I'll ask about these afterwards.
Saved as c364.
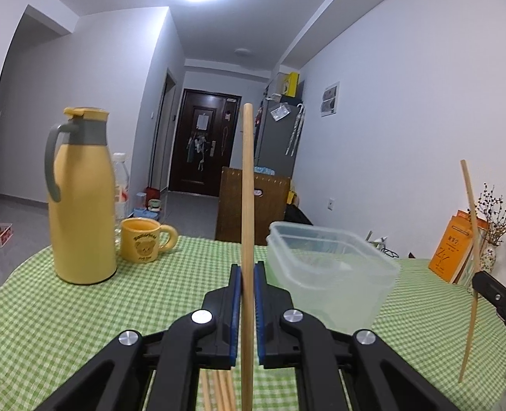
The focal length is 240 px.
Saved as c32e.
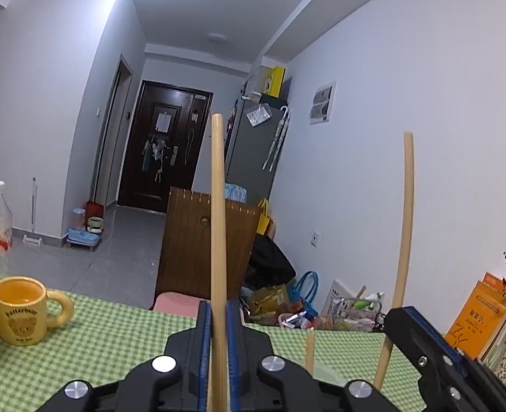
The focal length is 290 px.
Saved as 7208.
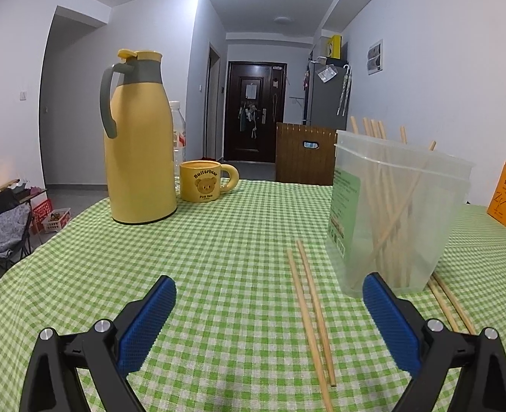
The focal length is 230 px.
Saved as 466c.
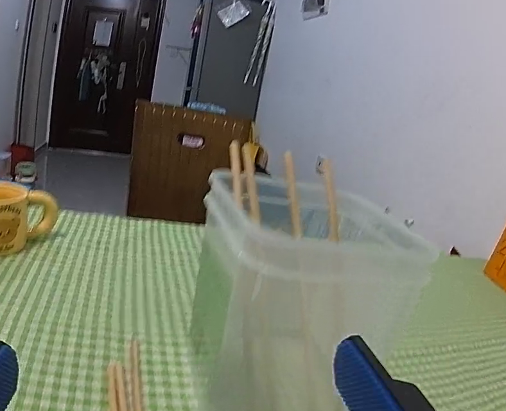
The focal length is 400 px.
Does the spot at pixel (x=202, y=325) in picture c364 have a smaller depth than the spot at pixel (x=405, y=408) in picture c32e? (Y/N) Y.
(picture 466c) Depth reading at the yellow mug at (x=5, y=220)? 16.9 inches.
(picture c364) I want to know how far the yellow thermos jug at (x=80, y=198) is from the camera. 12.4 inches.
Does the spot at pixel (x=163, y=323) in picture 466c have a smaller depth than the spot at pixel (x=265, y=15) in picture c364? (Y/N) Y.
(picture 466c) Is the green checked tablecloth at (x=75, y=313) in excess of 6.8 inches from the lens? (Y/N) Y.
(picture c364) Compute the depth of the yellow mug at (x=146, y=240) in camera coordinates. 18.8 inches.
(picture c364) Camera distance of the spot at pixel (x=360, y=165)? 65.1 inches.
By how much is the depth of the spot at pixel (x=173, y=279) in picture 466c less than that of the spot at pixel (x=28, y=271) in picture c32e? 43.8 inches.
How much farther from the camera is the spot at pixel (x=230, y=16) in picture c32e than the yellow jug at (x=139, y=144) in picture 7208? 93.4 inches.
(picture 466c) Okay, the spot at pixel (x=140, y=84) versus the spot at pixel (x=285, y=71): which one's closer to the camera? The spot at pixel (x=285, y=71).
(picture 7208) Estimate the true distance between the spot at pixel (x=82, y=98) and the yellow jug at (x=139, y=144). 131.5 inches.
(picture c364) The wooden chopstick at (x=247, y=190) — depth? 5.6 inches.
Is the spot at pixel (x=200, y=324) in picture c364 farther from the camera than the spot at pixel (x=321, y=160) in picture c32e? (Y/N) N.
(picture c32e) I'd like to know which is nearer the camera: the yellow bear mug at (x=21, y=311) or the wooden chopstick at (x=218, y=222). The wooden chopstick.
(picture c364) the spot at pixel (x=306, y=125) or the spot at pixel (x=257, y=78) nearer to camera The spot at pixel (x=306, y=125).
